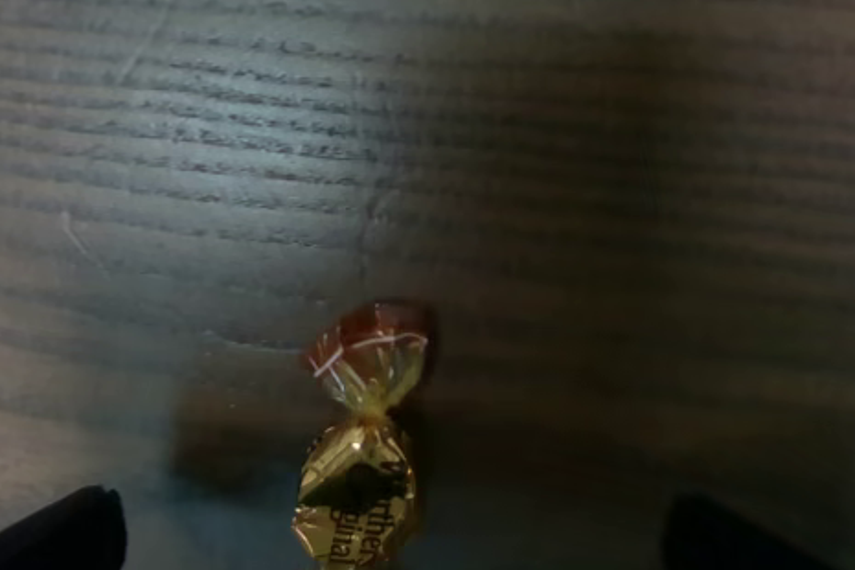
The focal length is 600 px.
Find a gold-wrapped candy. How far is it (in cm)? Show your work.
Position in the image: (364, 357)
Edge pixels: (306, 465), (414, 473)
Apparent size = √((414 - 306)² + (473 - 465)²) = 108 px
True size ≈ 1.7 cm
Distance = focal length × true size / apparent size = 600 × 1.7 / 108 = 9.4 cm
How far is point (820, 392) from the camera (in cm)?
9.7
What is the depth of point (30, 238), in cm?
9.9
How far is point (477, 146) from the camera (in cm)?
9.2
